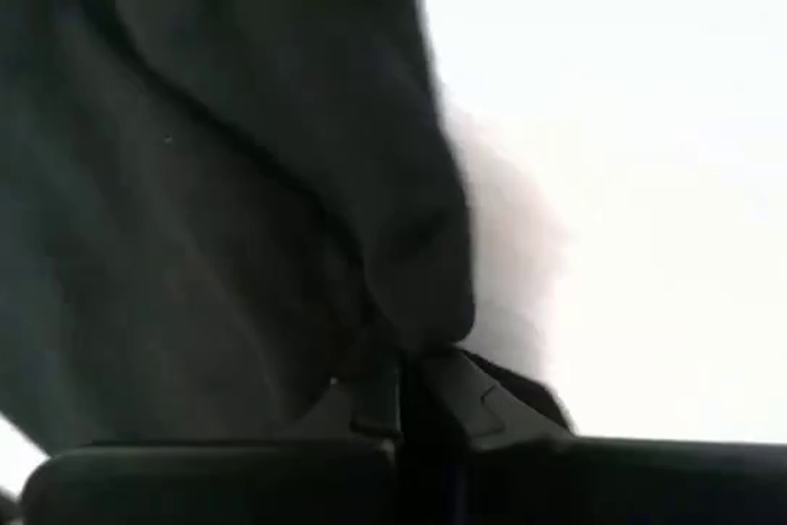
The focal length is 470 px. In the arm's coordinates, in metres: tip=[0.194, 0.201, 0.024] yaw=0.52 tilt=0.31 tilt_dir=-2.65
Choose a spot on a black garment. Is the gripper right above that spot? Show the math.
Black garment: pixel (175, 213)
Going straight down, the gripper lands at: (406, 320)
Gap right in the image ≈ -0.062 m
Gap up in the image ≈ 0.025 m
Image right, in the arm's axes = (cos(yaw), sin(yaw)) = (cos(0.52), sin(0.52)) = (0.868, 0.497)
Image up, in the arm's axes = (-sin(yaw), cos(yaw)) = (-0.497, 0.868)
Move = gap right * image right + gap up * image up = -0.062 * (0.868, 0.497) + 0.025 * (-0.497, 0.868) = (-0.066, -0.009) m
Target = tip + move = (0.194, 0.201) + (-0.066, -0.009) = (0.128, 0.192) m
Distance to move = sqrt((-0.066)^2 + (-0.009)^2) = 0.067 m
Lined up (within 0.02 m)? 0.067 >= 0.02, so no
